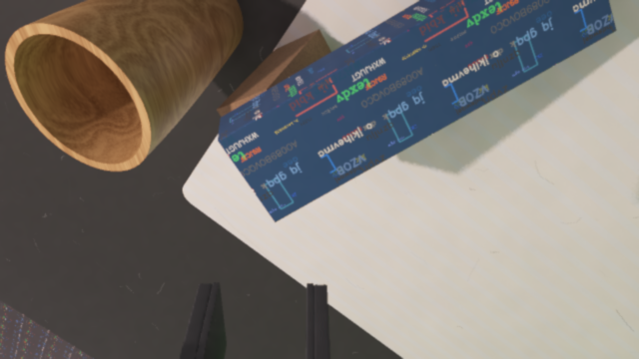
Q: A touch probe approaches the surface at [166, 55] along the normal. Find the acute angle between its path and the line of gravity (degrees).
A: 86
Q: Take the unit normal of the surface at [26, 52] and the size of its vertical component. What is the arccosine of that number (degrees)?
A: 88
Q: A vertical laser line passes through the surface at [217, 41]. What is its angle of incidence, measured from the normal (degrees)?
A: 84
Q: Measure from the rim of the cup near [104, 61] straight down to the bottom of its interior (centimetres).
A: 9.8
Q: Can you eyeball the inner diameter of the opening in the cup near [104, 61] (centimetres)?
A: 6.3
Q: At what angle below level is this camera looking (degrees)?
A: 47
